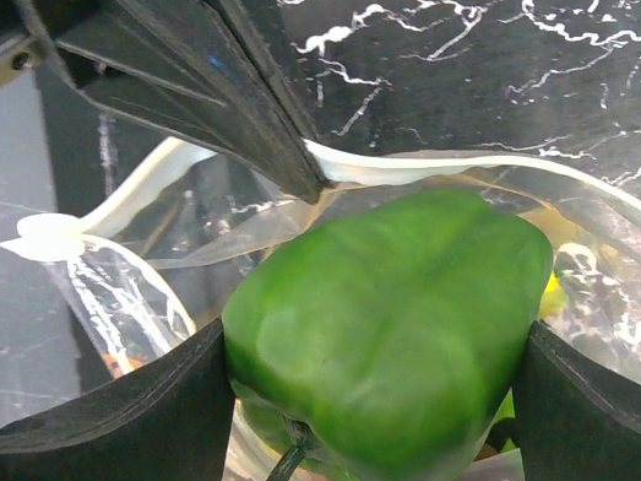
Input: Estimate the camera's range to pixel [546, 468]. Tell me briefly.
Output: Pixel [546, 468] is at a depth of 0.106 m.
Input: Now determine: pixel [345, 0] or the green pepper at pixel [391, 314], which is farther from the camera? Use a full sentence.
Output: Between pixel [345, 0] and the green pepper at pixel [391, 314], the one lying at greater depth is pixel [345, 0].
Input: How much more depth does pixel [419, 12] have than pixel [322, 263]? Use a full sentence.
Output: The additional distance from the camera to pixel [419, 12], beyond pixel [322, 263], is 0.185 m.
